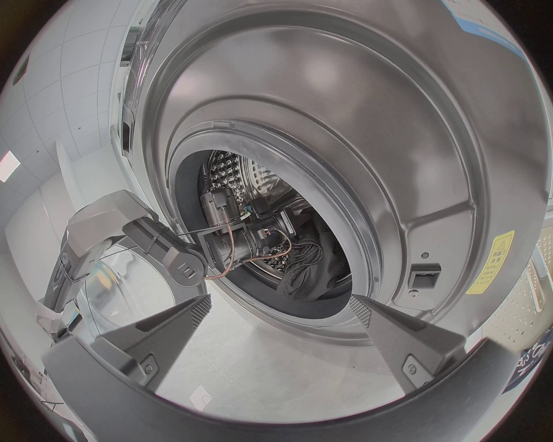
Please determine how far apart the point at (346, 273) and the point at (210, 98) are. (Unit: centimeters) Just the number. 27.7
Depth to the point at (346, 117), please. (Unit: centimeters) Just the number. 5.7
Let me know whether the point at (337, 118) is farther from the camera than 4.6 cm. Yes
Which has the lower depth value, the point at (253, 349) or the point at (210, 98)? point at (210, 98)
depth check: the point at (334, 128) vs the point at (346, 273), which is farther point at (346, 273)
